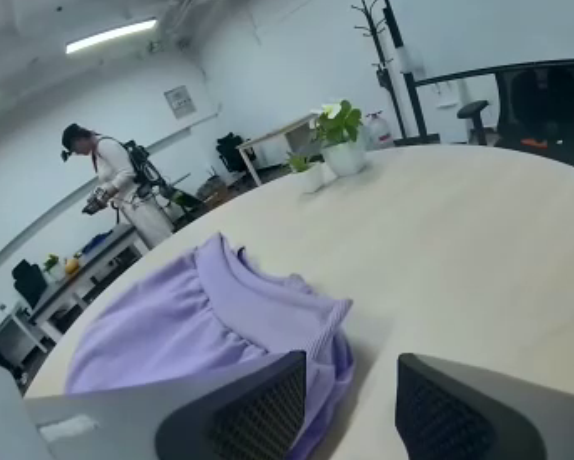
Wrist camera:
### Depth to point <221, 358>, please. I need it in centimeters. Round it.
About 18 centimeters.

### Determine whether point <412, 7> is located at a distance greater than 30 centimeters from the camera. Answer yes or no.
Yes

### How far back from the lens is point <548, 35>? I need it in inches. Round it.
12 inches, roughly.

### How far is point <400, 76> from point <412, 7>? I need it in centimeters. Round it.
approx 205 centimeters

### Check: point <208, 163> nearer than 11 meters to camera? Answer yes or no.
Yes

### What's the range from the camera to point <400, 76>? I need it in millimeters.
About 2282 millimeters from the camera.

